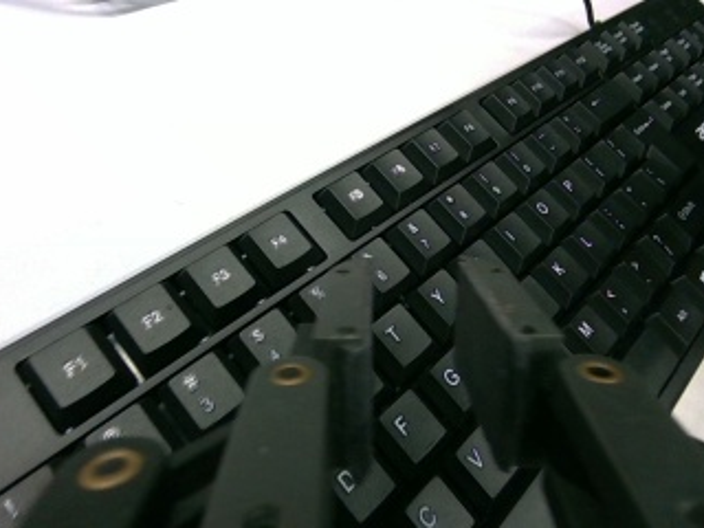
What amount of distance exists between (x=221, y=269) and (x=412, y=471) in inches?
2.75

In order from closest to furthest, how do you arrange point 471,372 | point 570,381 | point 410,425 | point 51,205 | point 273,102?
point 570,381 < point 471,372 < point 410,425 < point 51,205 < point 273,102

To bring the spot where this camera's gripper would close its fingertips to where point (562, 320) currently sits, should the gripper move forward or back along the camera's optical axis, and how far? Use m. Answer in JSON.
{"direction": "forward", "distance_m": 0.038}

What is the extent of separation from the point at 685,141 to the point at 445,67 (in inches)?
4.57

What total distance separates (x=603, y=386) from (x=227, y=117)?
15.8cm

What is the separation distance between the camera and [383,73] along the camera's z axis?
0.211 metres

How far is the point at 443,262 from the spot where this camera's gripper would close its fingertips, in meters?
0.039

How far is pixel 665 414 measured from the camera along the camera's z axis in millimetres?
58

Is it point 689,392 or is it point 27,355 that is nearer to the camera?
point 27,355

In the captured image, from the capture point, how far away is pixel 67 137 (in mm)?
160

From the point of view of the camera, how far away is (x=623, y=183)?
182mm

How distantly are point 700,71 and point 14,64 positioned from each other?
12.07 inches

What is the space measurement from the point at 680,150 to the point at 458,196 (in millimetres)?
122

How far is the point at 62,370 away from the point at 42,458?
0.018 meters

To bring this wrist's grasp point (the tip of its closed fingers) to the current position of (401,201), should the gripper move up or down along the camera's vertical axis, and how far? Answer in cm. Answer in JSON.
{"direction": "up", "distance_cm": 2.8}

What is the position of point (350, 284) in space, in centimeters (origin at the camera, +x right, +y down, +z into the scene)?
(0.0, 0.4, 9.5)

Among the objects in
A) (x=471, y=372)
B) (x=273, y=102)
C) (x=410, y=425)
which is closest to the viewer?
(x=471, y=372)

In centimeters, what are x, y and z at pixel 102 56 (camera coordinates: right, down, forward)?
(-9.2, -7.7, 18.0)

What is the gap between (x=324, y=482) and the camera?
51 millimetres

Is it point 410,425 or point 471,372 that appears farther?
point 410,425

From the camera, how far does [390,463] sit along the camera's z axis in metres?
0.115

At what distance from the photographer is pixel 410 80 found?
0.213 metres

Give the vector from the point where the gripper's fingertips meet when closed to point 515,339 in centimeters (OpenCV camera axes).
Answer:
(1.0, 0.4, -3.9)

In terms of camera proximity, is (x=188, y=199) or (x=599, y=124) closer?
(x=188, y=199)

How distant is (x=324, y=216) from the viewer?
14.5cm

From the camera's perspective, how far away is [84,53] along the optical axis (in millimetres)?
179

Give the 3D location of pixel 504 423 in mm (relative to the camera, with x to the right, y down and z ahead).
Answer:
(25, 26, 77)
